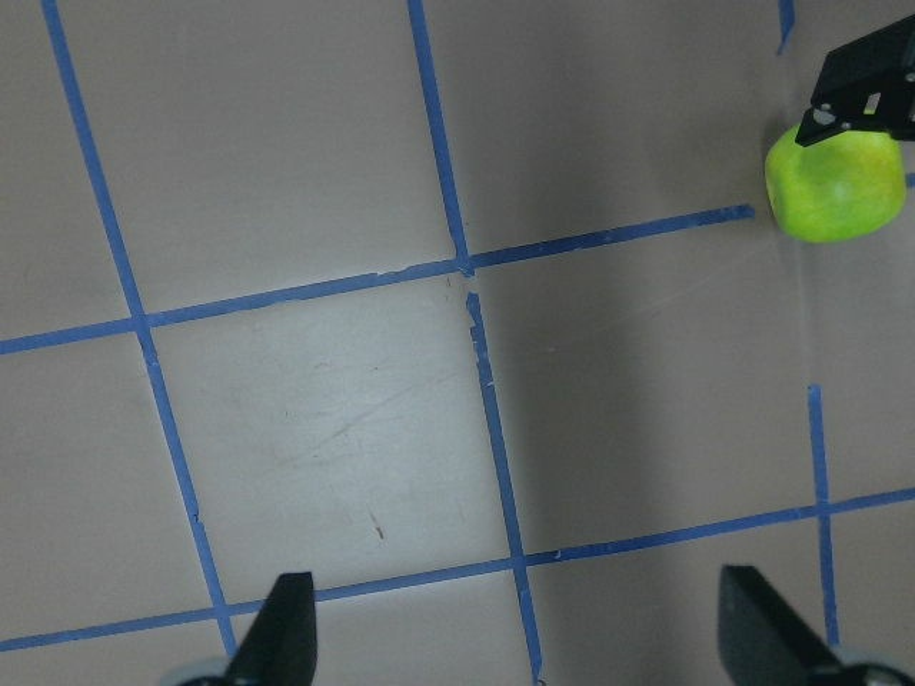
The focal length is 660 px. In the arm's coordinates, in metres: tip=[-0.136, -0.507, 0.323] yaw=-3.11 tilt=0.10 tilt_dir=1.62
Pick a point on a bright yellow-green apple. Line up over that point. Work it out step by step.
Bright yellow-green apple: at (837, 189)
Spot straight below the gripper: (477, 330)
Error right in the image ≈ 0.217 m
Error up in the image ≈ 0.097 m
Image right, in the arm's axes = (cos(yaw), sin(yaw)) = (cos(-3.11), sin(-3.11)) = (-1.000, -0.032)
Image up, in the arm's axes = (-sin(yaw), cos(yaw)) = (0.032, -1.000)
Move = error right · image right + error up · image up = 0.217 · (-1.000, -0.032) + 0.097 · (0.032, -1.000) = (-0.214, -0.104) m
New position = tip + move = (-0.136, -0.507) + (-0.214, -0.104) = (-0.350, -0.611) m
Length of the move = √((-0.214)² + (-0.104)²) = 0.238 m
Already lined up (within 0.02 m)? 0.238 ≥ 0.02, so no
